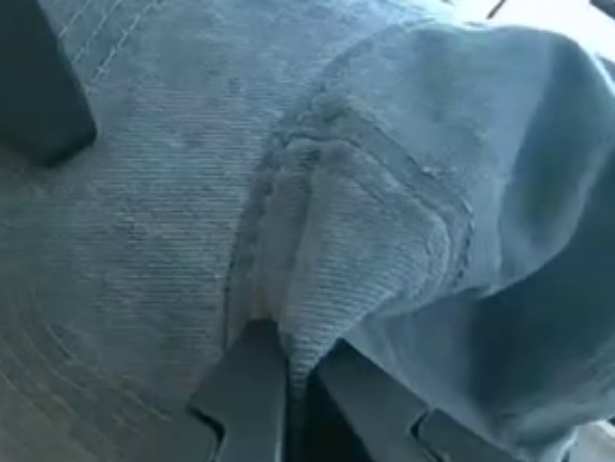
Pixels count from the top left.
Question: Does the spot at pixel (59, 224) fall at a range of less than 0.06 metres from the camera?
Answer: No.

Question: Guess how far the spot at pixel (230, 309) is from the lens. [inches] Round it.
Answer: 4 inches.

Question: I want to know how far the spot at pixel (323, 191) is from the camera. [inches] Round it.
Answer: 4 inches.

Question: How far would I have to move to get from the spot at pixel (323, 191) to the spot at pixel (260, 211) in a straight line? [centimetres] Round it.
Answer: 1 centimetre.

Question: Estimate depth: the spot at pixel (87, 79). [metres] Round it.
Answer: 0.12 metres.

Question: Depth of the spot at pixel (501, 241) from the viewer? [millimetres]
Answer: 114 millimetres.

